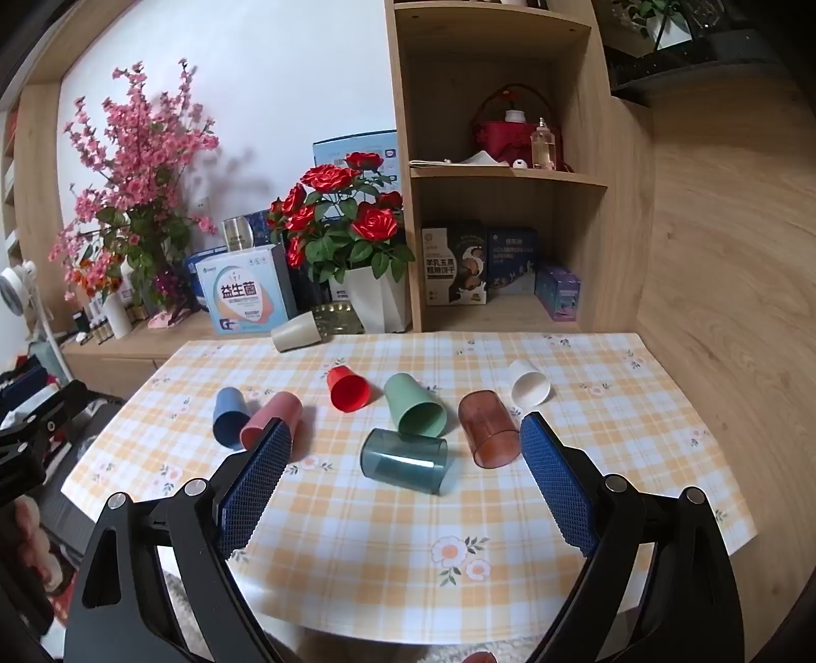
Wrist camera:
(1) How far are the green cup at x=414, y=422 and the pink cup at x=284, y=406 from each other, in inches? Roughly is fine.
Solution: 8 in.
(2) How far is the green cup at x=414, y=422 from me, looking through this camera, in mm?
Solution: 462 mm.
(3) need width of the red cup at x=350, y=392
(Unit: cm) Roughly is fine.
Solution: 6 cm.
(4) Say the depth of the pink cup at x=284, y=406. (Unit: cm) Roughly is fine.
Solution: 44 cm.
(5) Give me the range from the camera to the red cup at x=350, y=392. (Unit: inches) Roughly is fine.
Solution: 20 in.
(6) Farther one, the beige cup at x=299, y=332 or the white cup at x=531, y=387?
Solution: The beige cup.
